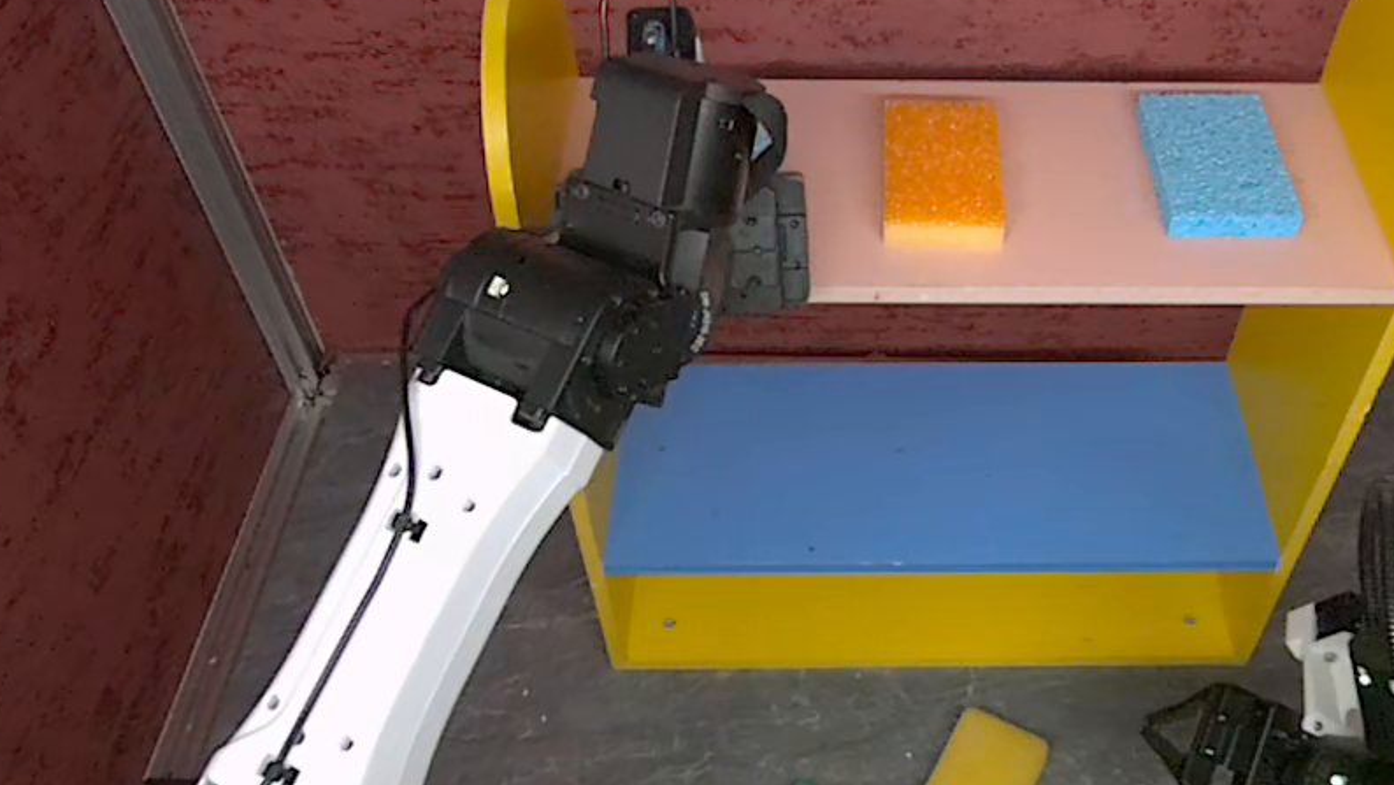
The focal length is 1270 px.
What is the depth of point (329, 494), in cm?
114.4
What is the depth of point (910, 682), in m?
1.012
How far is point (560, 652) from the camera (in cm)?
103.7
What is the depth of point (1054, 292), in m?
0.715
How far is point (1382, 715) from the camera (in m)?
0.646
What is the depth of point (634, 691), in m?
1.013
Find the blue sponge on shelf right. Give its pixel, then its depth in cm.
(1221, 172), 75.2 cm
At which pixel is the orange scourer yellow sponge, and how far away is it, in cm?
(941, 160), 74.9 cm
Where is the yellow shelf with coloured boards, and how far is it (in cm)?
(1082, 360), 125.2 cm
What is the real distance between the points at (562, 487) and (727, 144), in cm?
15.5
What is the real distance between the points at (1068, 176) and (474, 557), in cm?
45.2
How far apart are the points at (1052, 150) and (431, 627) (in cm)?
49.6
